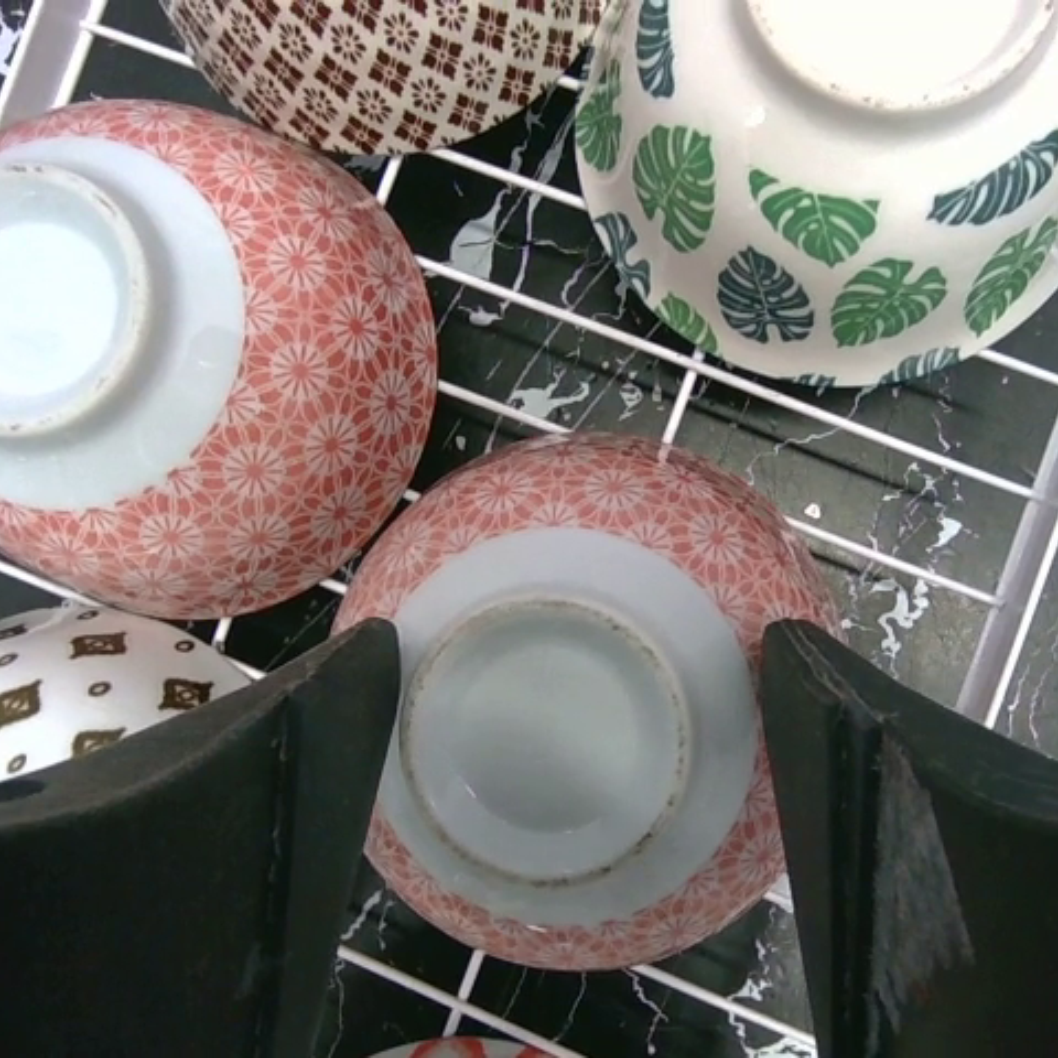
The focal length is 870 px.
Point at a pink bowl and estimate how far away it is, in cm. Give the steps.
Position in the image: (583, 512)
Edges: (511, 960), (628, 437)
Size in the image = sqrt((628 - 511)^2 + (960 - 437)^2) = 536 px
Physical size: about 10.3 cm
Distance = focal length * physical size / size in the image = 870 * 10.3 / 536 = 16.7 cm
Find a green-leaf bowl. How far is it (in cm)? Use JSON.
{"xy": [847, 153], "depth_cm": 15.0}
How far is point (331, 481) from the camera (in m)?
0.18
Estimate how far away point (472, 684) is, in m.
0.14
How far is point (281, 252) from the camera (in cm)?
16.3
